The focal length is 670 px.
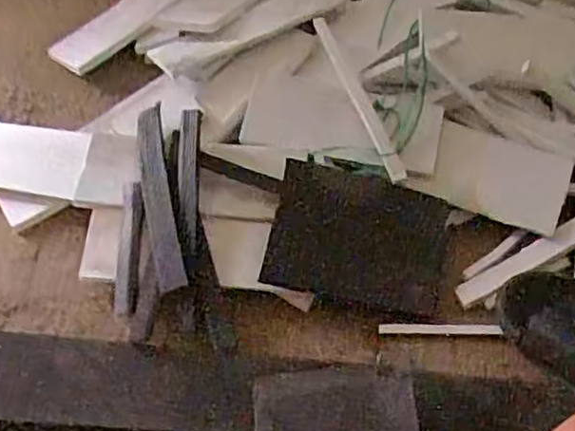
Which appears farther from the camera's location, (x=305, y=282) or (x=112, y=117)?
(x=112, y=117)

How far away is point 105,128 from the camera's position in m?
0.910

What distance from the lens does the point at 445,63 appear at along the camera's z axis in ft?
2.794

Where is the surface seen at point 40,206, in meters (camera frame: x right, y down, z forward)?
(-0.299, -0.010, 0.863)

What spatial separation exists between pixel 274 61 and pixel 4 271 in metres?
0.428

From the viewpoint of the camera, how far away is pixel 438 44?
0.856 metres

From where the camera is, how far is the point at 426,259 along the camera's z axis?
78.6 cm

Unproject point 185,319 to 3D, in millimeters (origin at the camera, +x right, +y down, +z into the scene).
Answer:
(-112, 118, 773)

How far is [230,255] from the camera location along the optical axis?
790 mm

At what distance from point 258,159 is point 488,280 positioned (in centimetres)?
31.6

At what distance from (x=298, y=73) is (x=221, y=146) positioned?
0.527ft

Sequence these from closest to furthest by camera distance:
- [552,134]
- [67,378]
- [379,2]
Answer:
1. [67,378]
2. [552,134]
3. [379,2]

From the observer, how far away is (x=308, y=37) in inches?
36.94

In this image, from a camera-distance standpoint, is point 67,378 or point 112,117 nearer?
point 67,378

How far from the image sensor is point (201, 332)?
30.18 inches

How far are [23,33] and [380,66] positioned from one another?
531 mm

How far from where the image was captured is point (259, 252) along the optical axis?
78.9 cm

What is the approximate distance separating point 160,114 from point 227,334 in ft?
1.033

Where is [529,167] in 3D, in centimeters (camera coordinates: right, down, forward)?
(30.6, -6.0, 81.5)

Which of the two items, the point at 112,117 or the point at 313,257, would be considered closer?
the point at 313,257

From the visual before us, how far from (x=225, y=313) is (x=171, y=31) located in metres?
0.445

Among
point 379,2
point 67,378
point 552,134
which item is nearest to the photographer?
point 67,378

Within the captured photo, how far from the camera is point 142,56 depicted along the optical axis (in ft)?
3.257
